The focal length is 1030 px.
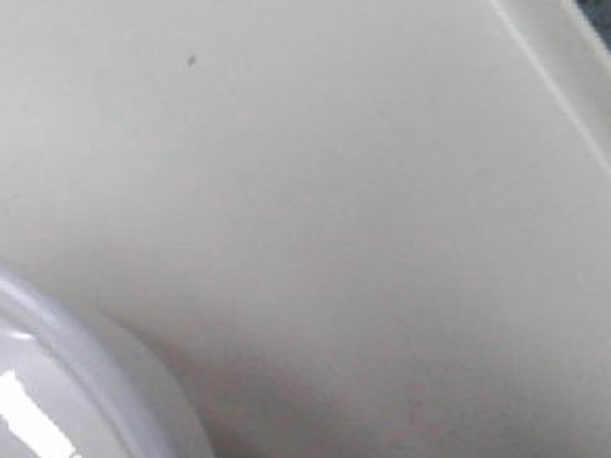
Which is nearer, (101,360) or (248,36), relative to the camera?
(101,360)

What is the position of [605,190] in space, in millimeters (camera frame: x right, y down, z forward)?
(65, -8, 238)

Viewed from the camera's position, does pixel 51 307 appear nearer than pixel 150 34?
Yes

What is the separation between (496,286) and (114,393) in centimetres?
13.5

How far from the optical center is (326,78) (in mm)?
227

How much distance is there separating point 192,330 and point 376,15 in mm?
80

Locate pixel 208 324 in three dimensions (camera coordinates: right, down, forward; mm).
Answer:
(-20, 20, 213)

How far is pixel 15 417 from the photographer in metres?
0.16

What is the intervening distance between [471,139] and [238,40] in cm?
5.5

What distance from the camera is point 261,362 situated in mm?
215

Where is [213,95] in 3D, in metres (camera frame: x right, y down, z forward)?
(-0.020, -0.028, 0.220)

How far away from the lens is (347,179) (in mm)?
225

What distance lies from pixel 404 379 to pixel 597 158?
0.07 meters

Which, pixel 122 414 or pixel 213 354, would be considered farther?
pixel 213 354

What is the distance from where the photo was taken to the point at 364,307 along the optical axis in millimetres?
222

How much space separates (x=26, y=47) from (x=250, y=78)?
0.05 m

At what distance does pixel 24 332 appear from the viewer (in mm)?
160

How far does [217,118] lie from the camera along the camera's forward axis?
22.0 cm

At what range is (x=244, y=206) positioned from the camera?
0.22 meters

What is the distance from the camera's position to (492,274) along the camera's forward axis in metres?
0.23
